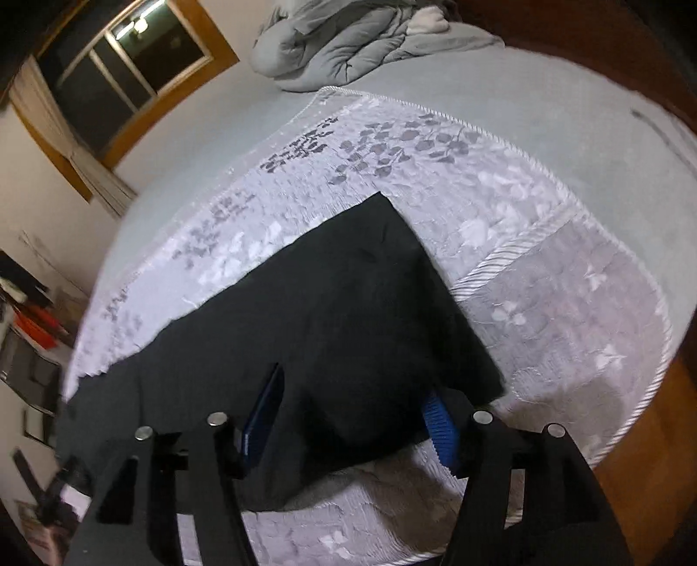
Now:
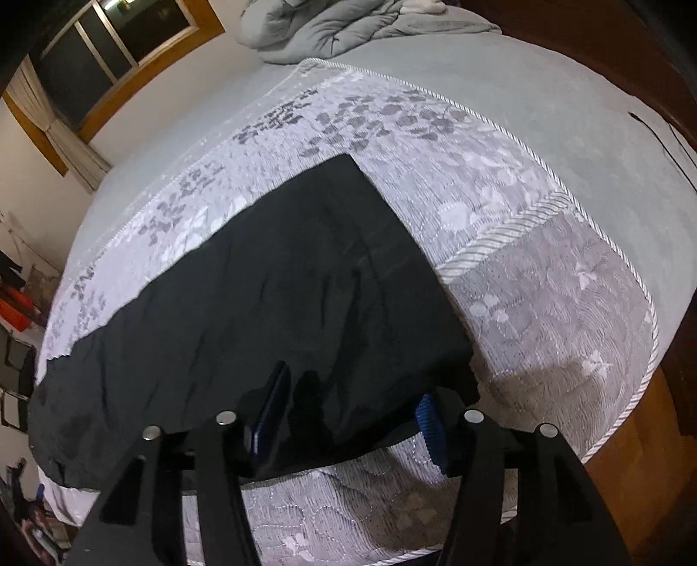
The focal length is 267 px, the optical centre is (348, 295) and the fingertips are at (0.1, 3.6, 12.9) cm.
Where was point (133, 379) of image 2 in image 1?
[174, 392]
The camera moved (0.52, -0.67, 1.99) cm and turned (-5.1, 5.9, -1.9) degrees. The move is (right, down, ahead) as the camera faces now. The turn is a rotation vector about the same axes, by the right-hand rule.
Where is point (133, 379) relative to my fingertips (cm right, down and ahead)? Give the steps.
Match in image 1: (174, 392)
Lens distortion: too large to triangulate
Depth by eye ≈ 19.1 cm
Right of the camera ≈ -21.3 cm
Down from the camera ≈ 8.3 cm
From the fingertips = (right, down, depth) − fingertips = (-21.3, 8.3, 19.1) − (0.1, 3.6, 12.9) = (-21.4, 4.7, 6.2) cm
If I closed now, would that point be between the fingertips? no
